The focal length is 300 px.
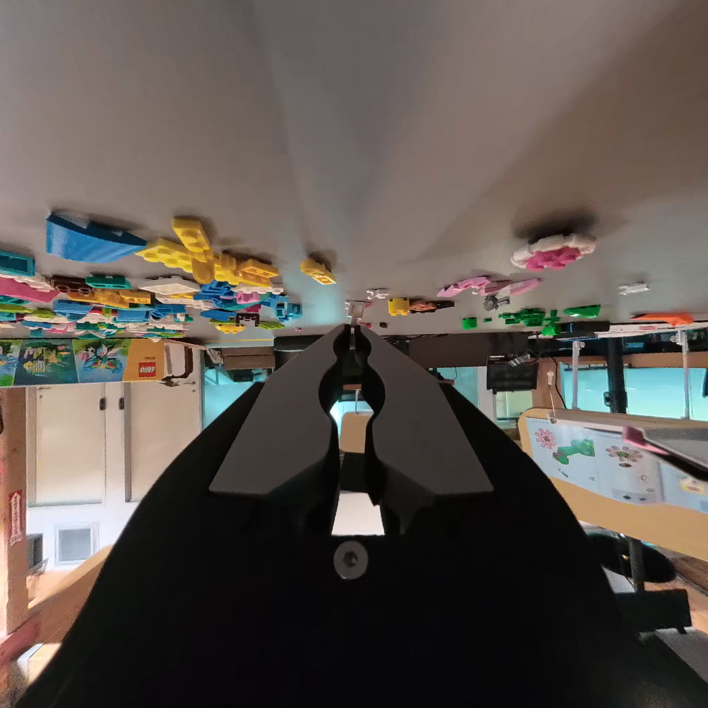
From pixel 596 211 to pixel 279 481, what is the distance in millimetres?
129

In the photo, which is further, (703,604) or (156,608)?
(703,604)

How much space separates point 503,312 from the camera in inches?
12.28

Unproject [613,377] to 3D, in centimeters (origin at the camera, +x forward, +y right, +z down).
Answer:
(71.4, 62.2, 5.6)

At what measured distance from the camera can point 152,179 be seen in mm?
76

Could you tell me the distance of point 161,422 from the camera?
392.3 cm

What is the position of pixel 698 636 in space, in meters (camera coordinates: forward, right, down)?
(0.628, 0.729, 0.598)

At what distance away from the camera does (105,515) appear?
3.79m

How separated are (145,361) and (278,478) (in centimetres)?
44.3

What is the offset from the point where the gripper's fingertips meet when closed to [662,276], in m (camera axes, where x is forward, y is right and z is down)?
(0.030, 0.191, -0.034)

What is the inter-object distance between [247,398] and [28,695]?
2.40 inches

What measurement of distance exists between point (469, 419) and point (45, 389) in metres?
5.62

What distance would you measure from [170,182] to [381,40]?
6.1 cm

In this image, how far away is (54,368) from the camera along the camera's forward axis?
0.38 metres

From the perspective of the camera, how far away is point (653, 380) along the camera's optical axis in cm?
404.7

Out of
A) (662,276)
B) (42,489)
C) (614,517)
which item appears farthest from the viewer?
(42,489)

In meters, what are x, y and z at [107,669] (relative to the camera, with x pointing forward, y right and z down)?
(0.039, -0.033, 0.042)

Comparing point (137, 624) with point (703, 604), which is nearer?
point (137, 624)

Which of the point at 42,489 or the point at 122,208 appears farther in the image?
the point at 42,489

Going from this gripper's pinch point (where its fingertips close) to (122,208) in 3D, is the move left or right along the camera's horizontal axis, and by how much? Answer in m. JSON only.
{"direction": "left", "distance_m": 0.069}

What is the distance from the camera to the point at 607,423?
0.50m

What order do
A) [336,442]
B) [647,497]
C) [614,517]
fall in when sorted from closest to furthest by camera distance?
[336,442] < [647,497] < [614,517]

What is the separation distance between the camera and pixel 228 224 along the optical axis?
100mm

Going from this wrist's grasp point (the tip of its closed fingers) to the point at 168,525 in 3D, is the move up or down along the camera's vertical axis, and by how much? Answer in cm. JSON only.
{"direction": "down", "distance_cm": 4.8}

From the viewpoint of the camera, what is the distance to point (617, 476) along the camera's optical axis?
0.50 m

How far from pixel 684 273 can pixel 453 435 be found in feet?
0.70

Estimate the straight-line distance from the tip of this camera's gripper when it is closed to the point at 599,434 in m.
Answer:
0.57
